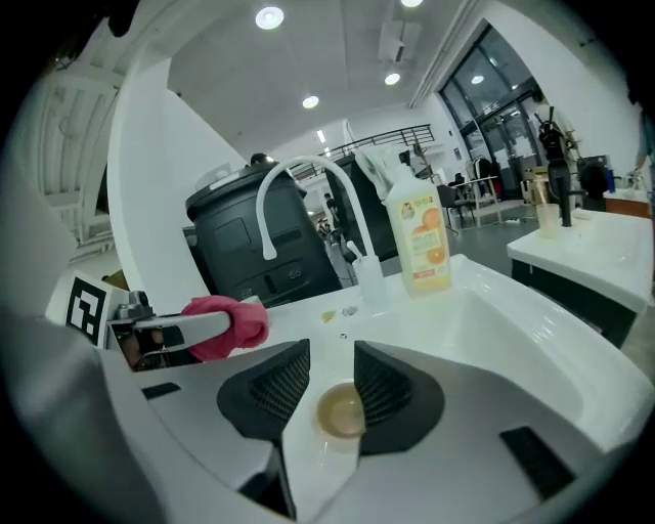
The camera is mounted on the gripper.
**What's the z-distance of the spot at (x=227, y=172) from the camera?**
Depth: 1539 millimeters.

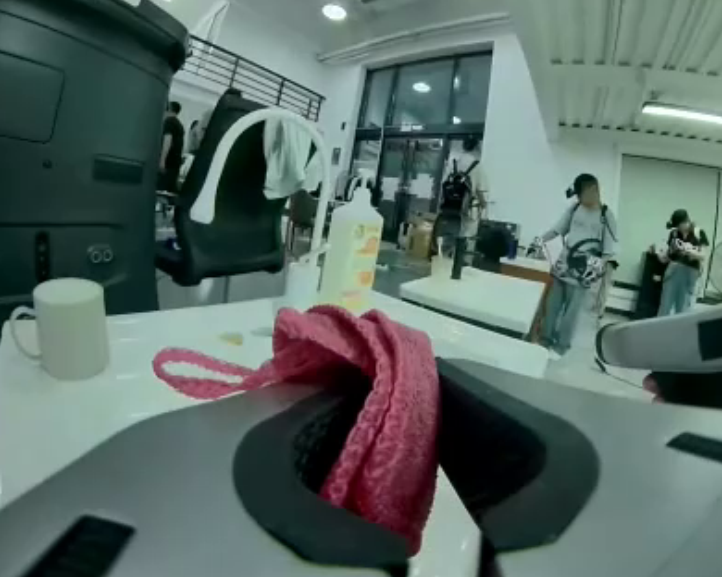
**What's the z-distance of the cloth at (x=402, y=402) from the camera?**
Depth: 88 millimeters.

